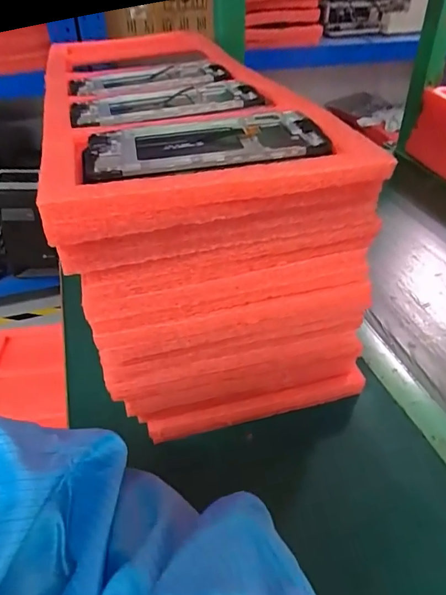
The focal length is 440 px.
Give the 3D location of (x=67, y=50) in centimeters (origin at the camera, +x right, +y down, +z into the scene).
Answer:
(-23.6, -37.4, 66.7)

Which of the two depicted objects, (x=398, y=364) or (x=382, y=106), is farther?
(x=382, y=106)

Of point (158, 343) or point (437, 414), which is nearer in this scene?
point (158, 343)

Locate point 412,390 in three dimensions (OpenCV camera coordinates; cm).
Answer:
(19.2, 9.4, 44.6)

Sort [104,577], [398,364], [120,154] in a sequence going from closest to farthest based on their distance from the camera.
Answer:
[104,577] → [120,154] → [398,364]

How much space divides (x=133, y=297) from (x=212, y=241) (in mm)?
65

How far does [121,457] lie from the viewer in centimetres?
29.3

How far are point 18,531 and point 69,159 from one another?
21.8 cm

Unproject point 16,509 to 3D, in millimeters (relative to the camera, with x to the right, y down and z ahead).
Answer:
(-111, 114, 235)

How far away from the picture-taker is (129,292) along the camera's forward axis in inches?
11.30

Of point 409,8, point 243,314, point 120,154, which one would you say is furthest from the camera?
point 409,8

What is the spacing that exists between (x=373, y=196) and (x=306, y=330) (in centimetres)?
11.5

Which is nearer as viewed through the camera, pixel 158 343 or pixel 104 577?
pixel 104 577

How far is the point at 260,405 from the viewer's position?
40.2 centimetres

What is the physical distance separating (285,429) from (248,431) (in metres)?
0.035

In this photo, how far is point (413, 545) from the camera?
0.350 meters

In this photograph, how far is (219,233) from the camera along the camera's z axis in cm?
27.2

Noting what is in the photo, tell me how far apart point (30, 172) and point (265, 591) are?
5.015 ft

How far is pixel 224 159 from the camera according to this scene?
0.274 m

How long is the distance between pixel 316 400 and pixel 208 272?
201 mm

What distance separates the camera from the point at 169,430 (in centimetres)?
39.2

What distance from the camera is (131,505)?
0.880ft

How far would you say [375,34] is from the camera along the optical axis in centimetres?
161.1
